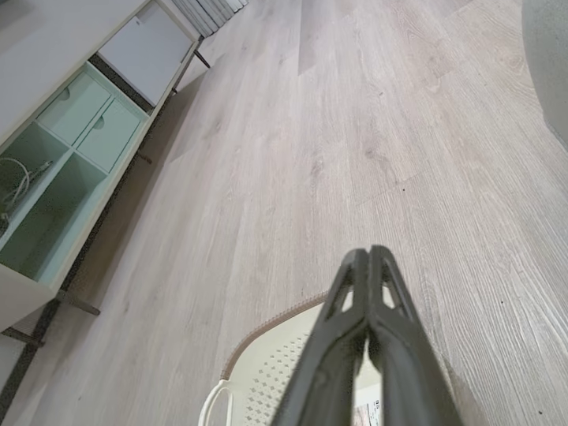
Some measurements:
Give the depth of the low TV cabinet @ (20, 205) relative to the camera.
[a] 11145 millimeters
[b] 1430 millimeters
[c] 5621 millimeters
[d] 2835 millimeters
b
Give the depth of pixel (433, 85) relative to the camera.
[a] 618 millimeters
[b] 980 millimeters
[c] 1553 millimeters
b
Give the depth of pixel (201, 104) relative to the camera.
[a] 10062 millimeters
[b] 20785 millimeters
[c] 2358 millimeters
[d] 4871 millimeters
c
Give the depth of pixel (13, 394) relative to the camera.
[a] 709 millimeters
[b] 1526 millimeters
b
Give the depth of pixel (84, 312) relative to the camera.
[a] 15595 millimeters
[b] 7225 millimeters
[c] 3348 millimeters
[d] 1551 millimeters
d
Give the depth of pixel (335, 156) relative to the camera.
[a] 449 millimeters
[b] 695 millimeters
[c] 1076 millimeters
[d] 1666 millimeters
c
